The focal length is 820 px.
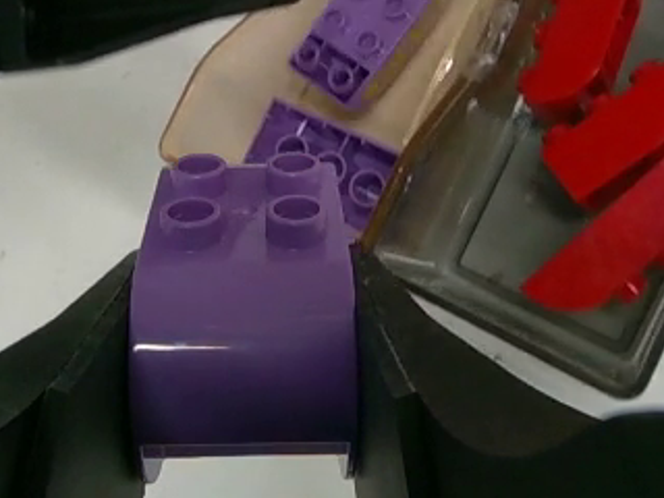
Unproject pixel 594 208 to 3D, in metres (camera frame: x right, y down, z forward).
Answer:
(0.081, -0.013, 0.258)

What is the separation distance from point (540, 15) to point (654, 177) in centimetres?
6.3

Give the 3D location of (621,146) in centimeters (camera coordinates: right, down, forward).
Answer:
(8.5, -3.0, 24.4)

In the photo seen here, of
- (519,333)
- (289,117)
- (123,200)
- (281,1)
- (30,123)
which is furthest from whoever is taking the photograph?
(30,123)

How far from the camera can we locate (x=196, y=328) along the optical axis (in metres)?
0.112

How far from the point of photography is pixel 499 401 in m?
0.082

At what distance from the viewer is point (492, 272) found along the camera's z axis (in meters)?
0.287

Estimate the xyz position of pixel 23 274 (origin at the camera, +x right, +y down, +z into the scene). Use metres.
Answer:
(-0.137, 0.011, 0.359)

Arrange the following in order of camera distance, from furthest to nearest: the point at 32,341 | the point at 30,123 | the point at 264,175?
the point at 30,123 → the point at 264,175 → the point at 32,341

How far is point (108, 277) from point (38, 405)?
4.8 cm

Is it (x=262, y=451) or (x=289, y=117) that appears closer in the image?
(x=262, y=451)

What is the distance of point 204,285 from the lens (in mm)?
118

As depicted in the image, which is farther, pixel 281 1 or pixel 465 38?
pixel 465 38

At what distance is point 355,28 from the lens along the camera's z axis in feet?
0.951

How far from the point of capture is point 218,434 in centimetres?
11.5

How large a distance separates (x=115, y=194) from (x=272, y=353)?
0.252m

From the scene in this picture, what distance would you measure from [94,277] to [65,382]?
0.883 ft

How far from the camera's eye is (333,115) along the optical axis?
30.8 centimetres

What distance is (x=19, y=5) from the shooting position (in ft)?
0.477

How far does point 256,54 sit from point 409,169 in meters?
0.108

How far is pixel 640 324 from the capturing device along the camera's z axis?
26.9cm

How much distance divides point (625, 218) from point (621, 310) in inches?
1.69

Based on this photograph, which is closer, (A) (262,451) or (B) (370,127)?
(A) (262,451)
